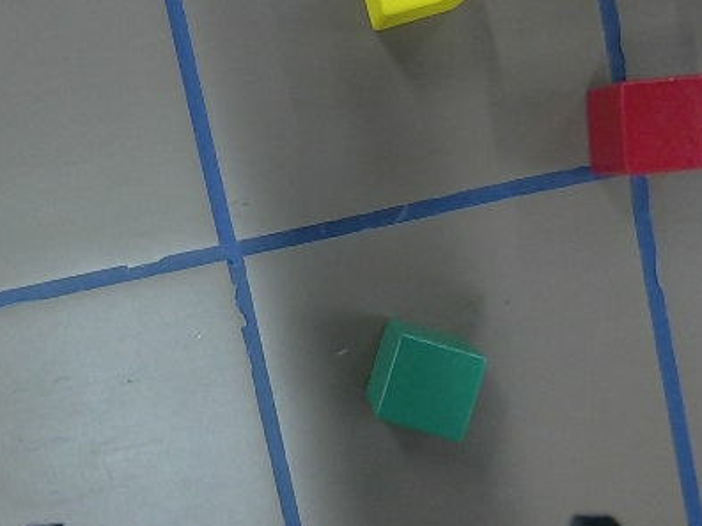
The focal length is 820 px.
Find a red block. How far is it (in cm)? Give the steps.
Position in the image: (651, 124)
Edges: (648, 80), (656, 170)
Size in the image = √((656 - 648)² + (170 - 80)²) = 90 px
Actual size ≈ 4.7 cm
Depth = focal length · actual size / size in the image = 820 · 4.7 / 90 = 42.8 cm
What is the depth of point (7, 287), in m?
0.496
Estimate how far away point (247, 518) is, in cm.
50.6
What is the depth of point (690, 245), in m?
0.485
